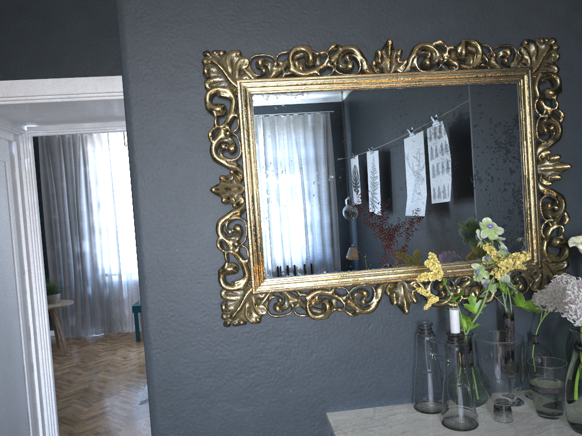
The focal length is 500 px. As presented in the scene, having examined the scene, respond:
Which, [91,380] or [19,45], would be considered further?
[91,380]

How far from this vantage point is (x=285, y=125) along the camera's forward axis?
142 centimetres

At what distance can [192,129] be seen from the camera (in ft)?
4.65

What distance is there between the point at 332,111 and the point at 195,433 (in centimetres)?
100

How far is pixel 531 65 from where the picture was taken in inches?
58.5

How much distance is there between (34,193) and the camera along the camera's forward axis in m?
3.36

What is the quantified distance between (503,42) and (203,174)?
97 centimetres

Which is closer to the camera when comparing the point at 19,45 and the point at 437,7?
the point at 437,7

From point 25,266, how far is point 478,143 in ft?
9.66

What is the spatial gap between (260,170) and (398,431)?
0.80 metres

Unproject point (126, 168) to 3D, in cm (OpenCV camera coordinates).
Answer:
(-225, -78, 688)

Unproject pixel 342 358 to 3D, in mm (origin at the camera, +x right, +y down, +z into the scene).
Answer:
(151, 390, 1482)

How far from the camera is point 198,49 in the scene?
4.63 feet

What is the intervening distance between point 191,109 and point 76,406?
12.4 ft

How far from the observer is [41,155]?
22.3ft

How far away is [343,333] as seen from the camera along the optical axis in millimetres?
1480

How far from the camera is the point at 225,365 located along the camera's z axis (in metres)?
1.45

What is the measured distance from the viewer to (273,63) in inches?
55.4

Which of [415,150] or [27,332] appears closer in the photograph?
[415,150]

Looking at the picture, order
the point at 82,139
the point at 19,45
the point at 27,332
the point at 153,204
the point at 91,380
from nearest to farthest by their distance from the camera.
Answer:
the point at 153,204 → the point at 19,45 → the point at 27,332 → the point at 91,380 → the point at 82,139

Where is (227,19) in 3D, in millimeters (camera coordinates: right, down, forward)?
(-178, -581, 1417)

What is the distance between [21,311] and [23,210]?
65cm

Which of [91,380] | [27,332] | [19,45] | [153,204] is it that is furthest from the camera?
[91,380]
